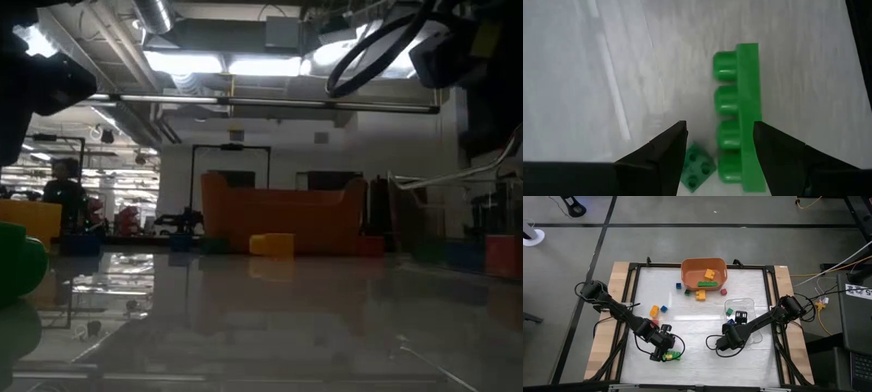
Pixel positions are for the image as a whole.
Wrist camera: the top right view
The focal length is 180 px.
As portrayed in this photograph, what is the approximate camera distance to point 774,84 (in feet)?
0.636

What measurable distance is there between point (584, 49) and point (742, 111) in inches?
6.63

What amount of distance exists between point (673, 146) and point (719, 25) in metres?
0.155

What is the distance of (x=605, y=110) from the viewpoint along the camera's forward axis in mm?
180

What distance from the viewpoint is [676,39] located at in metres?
0.186

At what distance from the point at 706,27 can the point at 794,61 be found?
4.14 inches

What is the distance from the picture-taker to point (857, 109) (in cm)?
20.1

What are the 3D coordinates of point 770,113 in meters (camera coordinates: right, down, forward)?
(0.078, 0.015, 0.193)

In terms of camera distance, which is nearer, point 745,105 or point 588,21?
point 745,105

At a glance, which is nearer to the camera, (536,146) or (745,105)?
(745,105)

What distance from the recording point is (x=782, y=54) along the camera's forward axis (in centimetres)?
19.5

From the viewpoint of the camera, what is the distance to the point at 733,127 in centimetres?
15.5

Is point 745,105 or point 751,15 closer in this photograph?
point 745,105

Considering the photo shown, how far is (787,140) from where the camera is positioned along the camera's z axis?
78 mm

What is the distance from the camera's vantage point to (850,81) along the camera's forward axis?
0.201m

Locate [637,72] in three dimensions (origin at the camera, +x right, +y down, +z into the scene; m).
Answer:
(-0.064, -0.029, 0.183)
